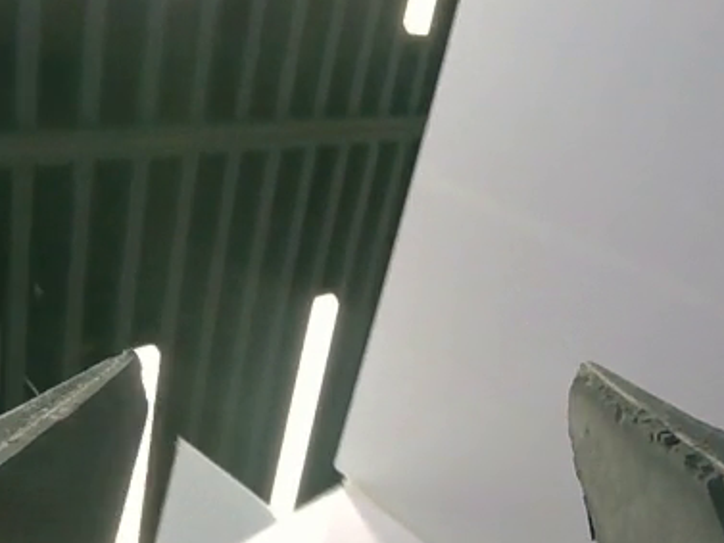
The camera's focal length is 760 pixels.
Which would the camera see as farther away: pixel column 515, row 265 or pixel column 227, row 135?
A. pixel column 515, row 265
B. pixel column 227, row 135
B.
What depth does the camera see pixel column 310, row 181 at?
A. 2.47 meters
B. 1.16 meters
C. 0.54 meters
A.
More than 3 meters between the camera and pixel column 4, row 259?
A. Yes
B. No
B.
Camera-to-pixel column 133, row 108 range?
A. 0.88 meters
B. 3.84 meters
C. 1.84 meters
C.
What's the depth of pixel column 605, row 238 in this frame?
A. 0.46 meters
B. 0.67 meters
B.
please estimate depth for pixel column 114, row 294
A. 1.19 meters
B. 2.08 meters
C. 0.39 meters
D. 0.68 meters
B.
Judging from the image, how far is pixel column 227, row 135 from pixel column 133, row 108?
A. 0.29 meters
B. 0.18 meters
A.
